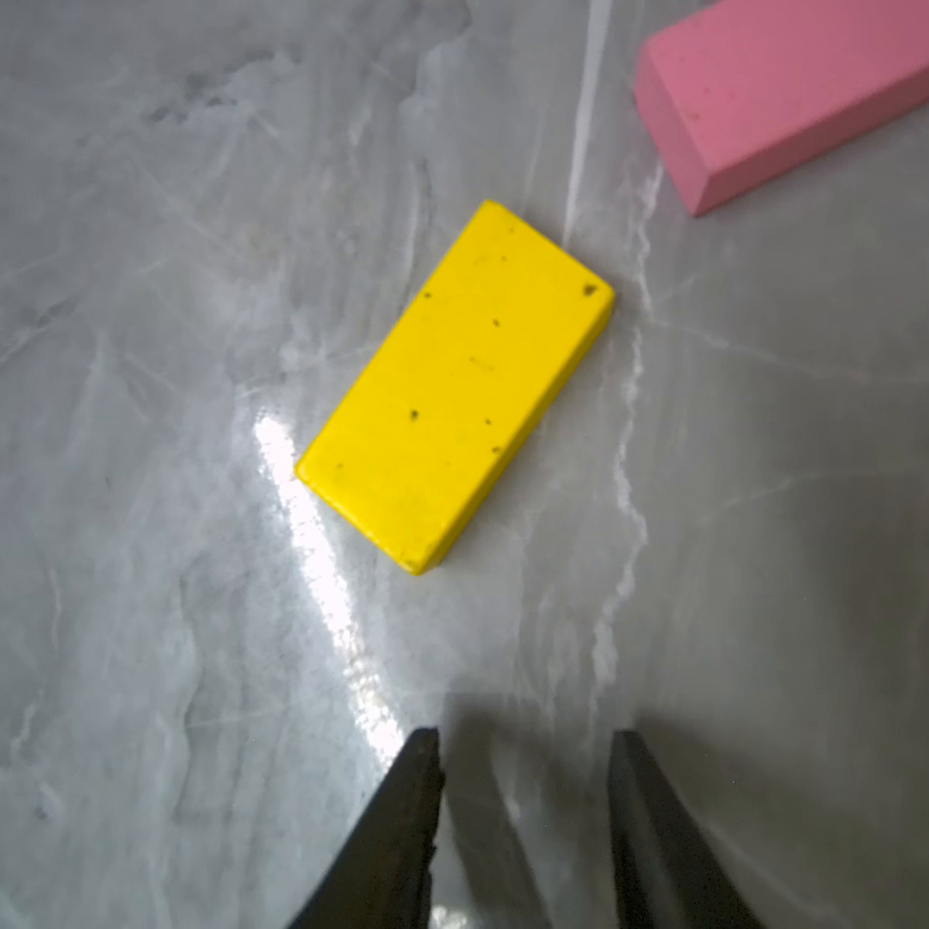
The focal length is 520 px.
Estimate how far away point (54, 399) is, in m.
0.116
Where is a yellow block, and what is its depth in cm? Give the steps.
Pixel: (423, 433)
Edge pixels: (357, 527), (556, 247)
Span in pixels = √((556 - 357)² + (527 - 247)²) = 344 px
Physical span ≈ 6.0 cm
Distance from the camera = focal length × physical span / span in pixels = 520 × 6.0 / 344 = 9.1 cm
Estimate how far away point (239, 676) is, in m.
0.107
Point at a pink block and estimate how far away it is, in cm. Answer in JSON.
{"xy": [769, 79], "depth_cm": 9.5}
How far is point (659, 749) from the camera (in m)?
0.101
